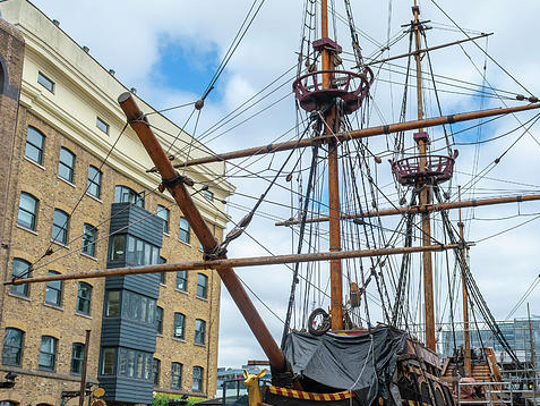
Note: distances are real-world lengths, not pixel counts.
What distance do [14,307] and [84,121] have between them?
9.01 metres

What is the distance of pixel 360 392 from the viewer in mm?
15361

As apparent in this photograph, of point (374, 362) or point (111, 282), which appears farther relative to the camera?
point (111, 282)

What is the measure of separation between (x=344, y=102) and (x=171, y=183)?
10061mm

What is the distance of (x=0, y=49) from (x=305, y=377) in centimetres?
1446

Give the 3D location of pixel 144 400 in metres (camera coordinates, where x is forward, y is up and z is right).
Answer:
(31.23, -8.76, -5.56)

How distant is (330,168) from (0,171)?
1016cm

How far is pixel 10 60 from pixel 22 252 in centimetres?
722

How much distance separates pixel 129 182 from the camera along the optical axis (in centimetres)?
3374

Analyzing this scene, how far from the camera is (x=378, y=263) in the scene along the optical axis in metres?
23.2

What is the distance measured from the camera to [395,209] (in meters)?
34.5

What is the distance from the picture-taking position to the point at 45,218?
27.9 m

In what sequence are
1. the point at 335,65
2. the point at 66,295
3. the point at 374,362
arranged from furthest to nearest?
the point at 66,295 > the point at 335,65 > the point at 374,362

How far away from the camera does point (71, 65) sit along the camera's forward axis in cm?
2978

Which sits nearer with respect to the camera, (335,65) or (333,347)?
(333,347)

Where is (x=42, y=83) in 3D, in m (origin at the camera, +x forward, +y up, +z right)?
(28.92, 4.80, -9.16)

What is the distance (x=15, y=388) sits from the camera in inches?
986

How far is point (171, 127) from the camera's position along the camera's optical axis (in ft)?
128

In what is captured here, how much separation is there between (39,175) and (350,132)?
495 inches

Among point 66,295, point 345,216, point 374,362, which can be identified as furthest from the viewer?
point 66,295

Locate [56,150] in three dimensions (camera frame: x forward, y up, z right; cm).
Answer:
(2891, 211, -863)

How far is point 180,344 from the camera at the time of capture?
3628 centimetres

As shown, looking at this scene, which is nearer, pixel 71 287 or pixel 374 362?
pixel 374 362
